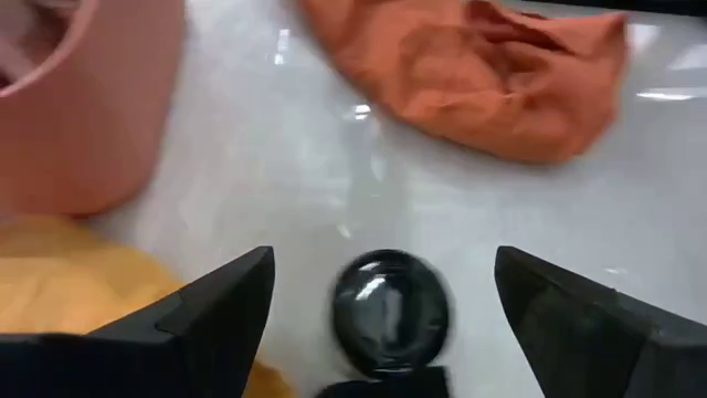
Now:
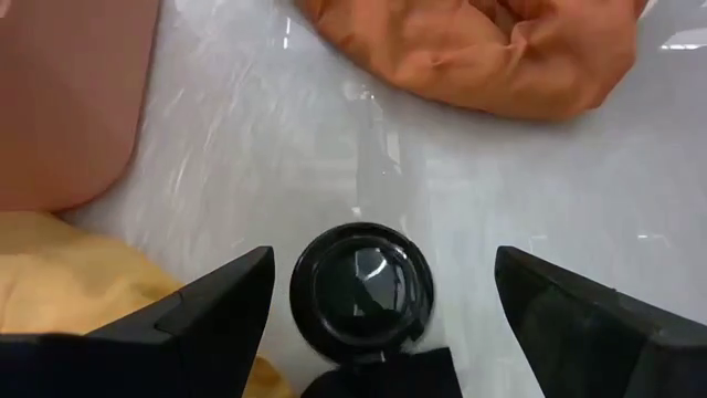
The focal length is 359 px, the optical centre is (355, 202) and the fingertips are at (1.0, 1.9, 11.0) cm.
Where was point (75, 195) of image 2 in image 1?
[95, 202]
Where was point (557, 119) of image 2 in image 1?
[547, 163]
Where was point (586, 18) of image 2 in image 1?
[574, 76]
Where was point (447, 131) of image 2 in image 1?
[449, 165]
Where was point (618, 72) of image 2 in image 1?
[601, 125]
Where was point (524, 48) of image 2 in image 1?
[524, 99]
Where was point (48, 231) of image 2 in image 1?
[70, 236]
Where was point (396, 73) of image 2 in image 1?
[405, 109]
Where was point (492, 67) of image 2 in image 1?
[493, 113]
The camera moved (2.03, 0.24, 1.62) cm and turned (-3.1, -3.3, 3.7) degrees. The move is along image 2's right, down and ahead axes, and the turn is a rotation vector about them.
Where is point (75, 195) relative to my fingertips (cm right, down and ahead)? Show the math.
Match in image 1: (95, 202)
Lens distortion: small
With the camera's turn undone = (95, 202) rotated by (3.1, 3.3, -3.7) degrees = (125, 198)
Parallax in x = 125 - 75 = 50 px
Pixels from centre = 125 - 355 = -230 px
Depth = (focal length * move right - pixels from centre * move ahead) / parallax = (359 * 2.03 - (-230) * 1.62) / 50 = (728.77 - (-372.6)) / 50 = 1101.37 / 50 = 22.0 cm
Right of the camera ≈ -17.4 cm
Down from the camera ≈ -0.5 cm
From the fingertips = (right, down, depth) - fingertips = (-17.4, -0.5, 22.0) - (1.0, 1.9, 11.0) = (-18.4, -2.4, 11.0) cm
Would the fingertips close on that exact spot? no
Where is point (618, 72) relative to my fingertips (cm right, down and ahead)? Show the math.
Match in image 1: (601, 125)
Lens distortion: small
With the camera's turn undone = (601, 125) rotated by (3.1, 3.3, -3.7) degrees = (630, 83)
Parallax in x = 630 - 618 = 12 px
Pixels from centre = 630 - 355 = 275 px
Depth = (focal length * move right - pixels from centre * move ahead) / parallax = (359 * 2.03 - 275 * 1.62) / 12 = (728.77 - 445.5) / 12 = 283.27 / 12 = 23.6 cm
Right of the camera ≈ 17.5 cm
Down from the camera ≈ -8.7 cm
From the fingertips = (right, down, depth) - fingertips = (17.5, -8.7, 23.6) - (1.0, 1.9, 11.0) = (16.5, -10.6, 12.6) cm
Would the fingertips close on that exact spot? no
